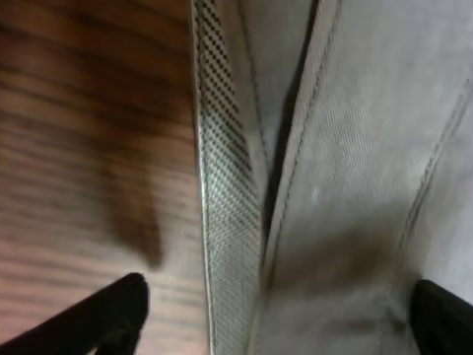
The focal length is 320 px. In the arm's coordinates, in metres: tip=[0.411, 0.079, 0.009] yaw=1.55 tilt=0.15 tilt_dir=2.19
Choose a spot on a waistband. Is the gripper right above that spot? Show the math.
Waistband: pixel (231, 197)
Spot straight below the gripper: (273, 267)
Error right in the image ≈ -0.014 m
Error up in the image ≈ 0.026 m
Image right, in the arm's axes = (cos(yaw), sin(yaw)) = (cos(1.55), sin(1.55)) = (0.021, 1.000)
Image up, in the arm's axes = (-sin(yaw), cos(yaw)) = (-1.000, 0.021)
Move = error right · image right + error up · image up = -0.014 · (0.021, 1.000) + 0.026 · (-1.000, 0.021) = (-0.026, -0.013) m
New position = tip + move = (0.411, 0.079) + (-0.026, -0.013) = (0.385, 0.066) m
Length of the move = √((-0.026)² + (-0.013)²) = 0.029 m
Lined up (within 0.02 m)? 0.029 ≥ 0.02, so no
